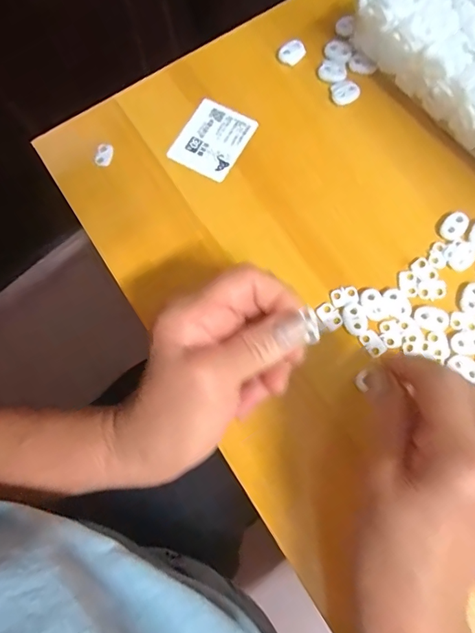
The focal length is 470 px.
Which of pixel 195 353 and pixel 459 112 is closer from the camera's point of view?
pixel 195 353

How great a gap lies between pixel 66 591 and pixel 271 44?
395mm

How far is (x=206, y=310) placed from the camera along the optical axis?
24.1 centimetres

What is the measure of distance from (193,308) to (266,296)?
0.137ft

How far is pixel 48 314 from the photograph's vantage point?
86.8 cm

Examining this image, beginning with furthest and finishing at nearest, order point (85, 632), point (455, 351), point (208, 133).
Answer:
point (208, 133)
point (455, 351)
point (85, 632)

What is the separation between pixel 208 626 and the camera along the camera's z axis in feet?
0.805

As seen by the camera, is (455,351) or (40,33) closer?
(455,351)

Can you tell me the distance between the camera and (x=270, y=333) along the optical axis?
9.83 inches

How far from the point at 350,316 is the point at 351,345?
0.020 metres

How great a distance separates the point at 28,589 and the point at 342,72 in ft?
1.284

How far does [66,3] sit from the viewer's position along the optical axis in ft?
2.050

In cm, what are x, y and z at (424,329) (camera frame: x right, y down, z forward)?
(12.7, 0.9, 32.0)

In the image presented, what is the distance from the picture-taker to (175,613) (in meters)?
0.246

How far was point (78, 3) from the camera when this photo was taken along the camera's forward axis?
2.089 ft

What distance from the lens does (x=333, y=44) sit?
37.8 cm

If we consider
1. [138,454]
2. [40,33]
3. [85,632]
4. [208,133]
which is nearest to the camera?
[85,632]

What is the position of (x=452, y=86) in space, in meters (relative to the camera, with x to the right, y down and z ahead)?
(0.143, -0.153, 0.315)

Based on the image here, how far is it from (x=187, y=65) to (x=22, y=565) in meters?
0.362

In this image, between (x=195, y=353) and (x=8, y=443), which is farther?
(x=8, y=443)

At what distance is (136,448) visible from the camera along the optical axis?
0.236m

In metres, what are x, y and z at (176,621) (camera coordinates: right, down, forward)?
(-0.031, 0.157, 0.244)

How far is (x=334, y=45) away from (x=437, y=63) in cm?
10.0
